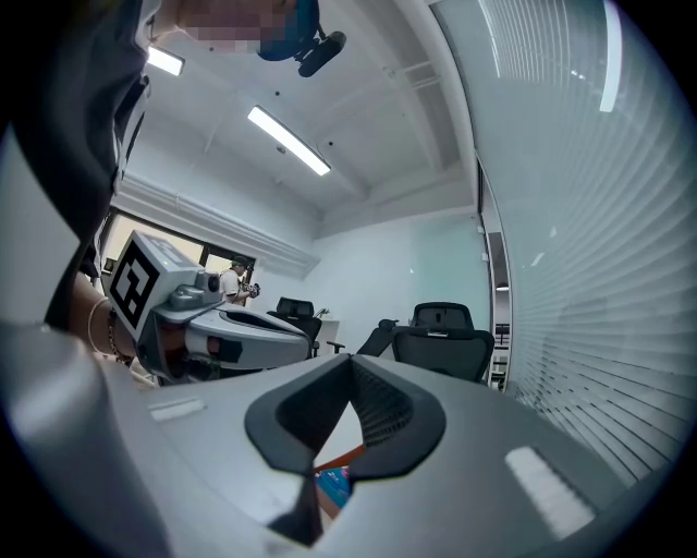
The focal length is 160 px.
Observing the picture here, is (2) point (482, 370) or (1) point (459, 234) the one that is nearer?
(2) point (482, 370)

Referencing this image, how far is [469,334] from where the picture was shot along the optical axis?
66.6cm

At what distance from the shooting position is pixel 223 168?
6.622 feet

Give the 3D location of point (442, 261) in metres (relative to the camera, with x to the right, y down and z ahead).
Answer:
(1.143, -0.188, 1.899)

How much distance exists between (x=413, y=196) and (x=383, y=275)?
136.3 centimetres

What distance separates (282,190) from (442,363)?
3.59 m

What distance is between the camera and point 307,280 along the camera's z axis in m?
3.33

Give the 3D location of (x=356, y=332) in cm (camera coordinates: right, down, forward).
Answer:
(7.8, 83.4, 233.1)

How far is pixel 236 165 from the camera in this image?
217.9 cm

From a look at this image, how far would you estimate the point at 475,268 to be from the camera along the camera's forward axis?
5.417 feet

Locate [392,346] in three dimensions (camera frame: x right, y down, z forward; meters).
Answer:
(0.242, 0.411, 0.907)

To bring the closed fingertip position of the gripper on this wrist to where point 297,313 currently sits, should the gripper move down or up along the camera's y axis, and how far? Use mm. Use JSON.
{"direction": "down", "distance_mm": 278}

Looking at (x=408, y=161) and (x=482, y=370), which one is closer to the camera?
(x=482, y=370)

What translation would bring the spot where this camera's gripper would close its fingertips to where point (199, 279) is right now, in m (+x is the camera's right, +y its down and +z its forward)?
(-0.147, -0.049, 0.026)

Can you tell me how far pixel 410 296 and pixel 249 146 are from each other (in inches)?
133.87

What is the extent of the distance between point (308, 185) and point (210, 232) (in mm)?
1962

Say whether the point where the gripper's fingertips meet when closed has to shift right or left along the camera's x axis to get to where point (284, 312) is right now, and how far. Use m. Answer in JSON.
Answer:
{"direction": "left", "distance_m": 0.562}

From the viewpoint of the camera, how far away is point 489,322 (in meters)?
1.42

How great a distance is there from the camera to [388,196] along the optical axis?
2.69 metres

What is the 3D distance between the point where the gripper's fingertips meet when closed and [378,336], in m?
2.02

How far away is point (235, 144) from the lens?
6.357 ft

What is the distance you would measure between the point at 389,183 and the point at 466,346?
9.613ft

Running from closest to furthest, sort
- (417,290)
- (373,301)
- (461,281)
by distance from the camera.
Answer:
(461,281) → (417,290) → (373,301)

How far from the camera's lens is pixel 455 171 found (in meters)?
2.04

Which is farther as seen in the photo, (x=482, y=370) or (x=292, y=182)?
(x=292, y=182)

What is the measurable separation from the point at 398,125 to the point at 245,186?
2607 mm

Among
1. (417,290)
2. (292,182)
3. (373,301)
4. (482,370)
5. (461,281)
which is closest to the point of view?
(482,370)
